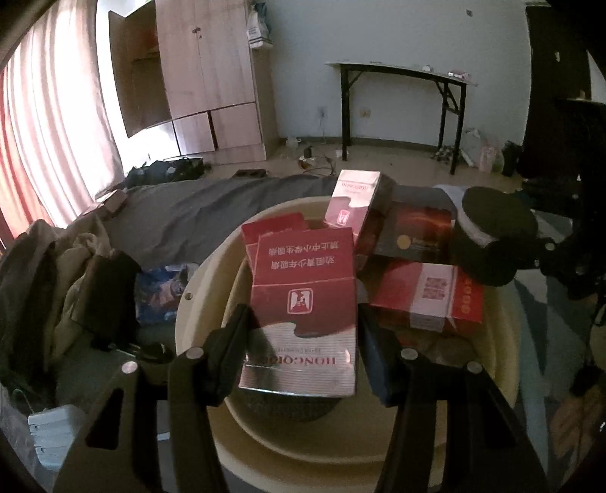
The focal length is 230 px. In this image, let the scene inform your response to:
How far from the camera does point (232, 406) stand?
0.113 metres

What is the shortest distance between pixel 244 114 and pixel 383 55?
119.9 cm

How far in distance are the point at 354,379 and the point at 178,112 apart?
2023 mm

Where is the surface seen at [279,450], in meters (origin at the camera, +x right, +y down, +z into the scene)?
(-0.011, 0.108, 0.094)

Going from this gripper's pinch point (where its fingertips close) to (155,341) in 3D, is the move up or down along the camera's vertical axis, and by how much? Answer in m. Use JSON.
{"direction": "down", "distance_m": 0.041}

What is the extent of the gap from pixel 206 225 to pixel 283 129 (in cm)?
191.5

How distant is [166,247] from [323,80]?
6.268ft

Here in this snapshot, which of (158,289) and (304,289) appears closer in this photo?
(304,289)

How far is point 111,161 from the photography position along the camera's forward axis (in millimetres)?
1416

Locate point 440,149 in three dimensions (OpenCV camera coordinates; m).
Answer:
(1.212, -0.872, 1.645)

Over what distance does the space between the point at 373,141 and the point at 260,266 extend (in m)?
2.080

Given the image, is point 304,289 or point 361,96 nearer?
point 304,289

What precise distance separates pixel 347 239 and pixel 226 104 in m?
1.736

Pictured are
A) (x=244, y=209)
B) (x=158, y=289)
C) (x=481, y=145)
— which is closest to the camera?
(x=158, y=289)

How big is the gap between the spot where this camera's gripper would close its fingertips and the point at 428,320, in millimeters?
95

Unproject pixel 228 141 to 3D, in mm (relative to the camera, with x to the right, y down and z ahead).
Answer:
(-540, -825, 1594)

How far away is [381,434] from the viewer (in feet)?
0.373

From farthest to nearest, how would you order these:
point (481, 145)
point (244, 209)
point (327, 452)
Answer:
1. point (481, 145)
2. point (244, 209)
3. point (327, 452)

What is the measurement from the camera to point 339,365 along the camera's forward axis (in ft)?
0.289

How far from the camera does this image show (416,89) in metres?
1.436

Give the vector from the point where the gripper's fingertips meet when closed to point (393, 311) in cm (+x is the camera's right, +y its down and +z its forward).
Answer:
(6.9, 0.9, 2.9)

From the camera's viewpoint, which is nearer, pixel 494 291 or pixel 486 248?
pixel 486 248

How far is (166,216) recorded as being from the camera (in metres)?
0.301

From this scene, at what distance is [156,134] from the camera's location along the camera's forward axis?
159.7cm

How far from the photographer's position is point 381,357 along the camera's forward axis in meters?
0.073

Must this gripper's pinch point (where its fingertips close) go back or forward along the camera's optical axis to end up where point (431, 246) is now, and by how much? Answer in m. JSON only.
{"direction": "forward", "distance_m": 0.046}

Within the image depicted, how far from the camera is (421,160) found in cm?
161.2
